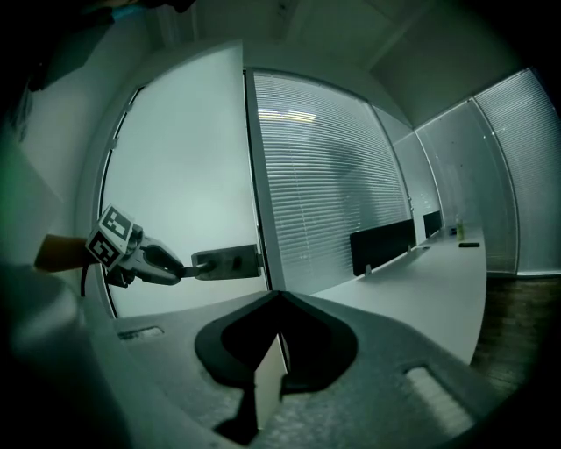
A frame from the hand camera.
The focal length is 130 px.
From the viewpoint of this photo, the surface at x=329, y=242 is 25.6 inches away.
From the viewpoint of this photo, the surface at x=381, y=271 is 25.1 inches away.
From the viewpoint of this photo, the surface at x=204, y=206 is 20.6 inches away.
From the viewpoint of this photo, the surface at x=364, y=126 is 34.8 inches away.
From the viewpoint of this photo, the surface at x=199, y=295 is 18.7 inches away.
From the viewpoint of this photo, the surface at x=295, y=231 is 24.0 inches away.
